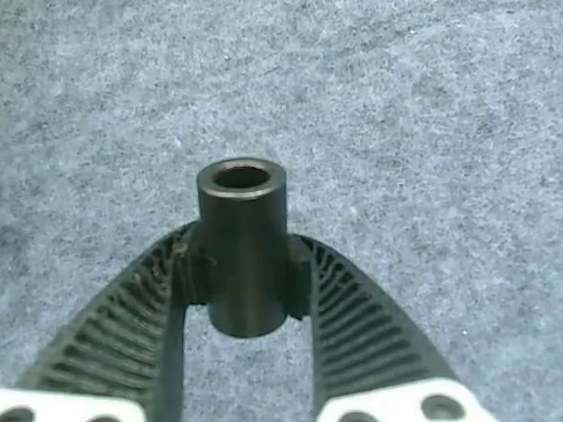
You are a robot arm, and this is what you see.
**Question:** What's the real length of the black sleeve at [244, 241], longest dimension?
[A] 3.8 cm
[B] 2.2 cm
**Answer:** A

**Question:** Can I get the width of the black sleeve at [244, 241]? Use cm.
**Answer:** 2.1 cm

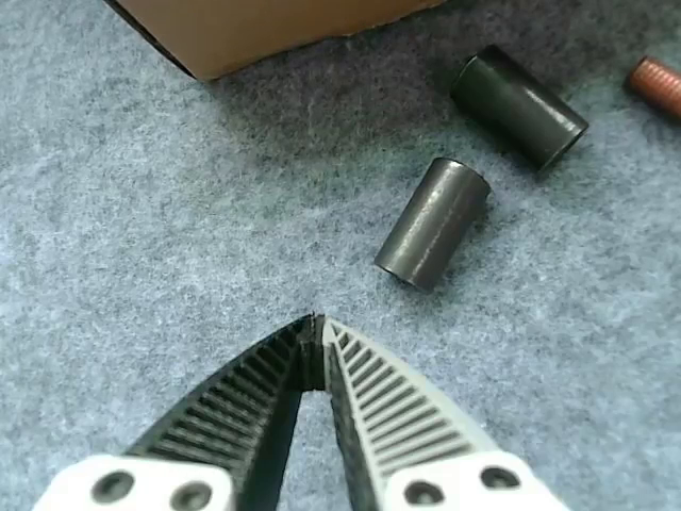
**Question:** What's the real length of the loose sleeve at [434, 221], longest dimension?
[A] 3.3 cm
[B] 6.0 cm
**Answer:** A

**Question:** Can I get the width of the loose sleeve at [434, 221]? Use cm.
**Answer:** 1.6 cm

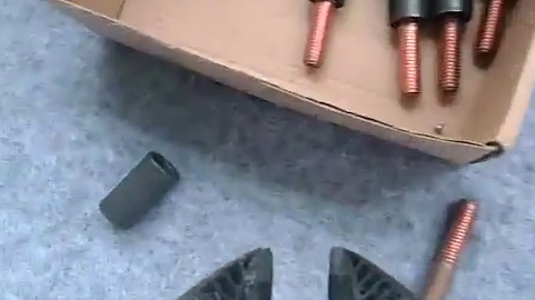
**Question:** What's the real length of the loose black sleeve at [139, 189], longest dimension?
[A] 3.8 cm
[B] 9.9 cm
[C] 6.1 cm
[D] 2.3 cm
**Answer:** A

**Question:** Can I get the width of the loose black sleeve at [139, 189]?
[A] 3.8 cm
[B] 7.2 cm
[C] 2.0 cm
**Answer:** C

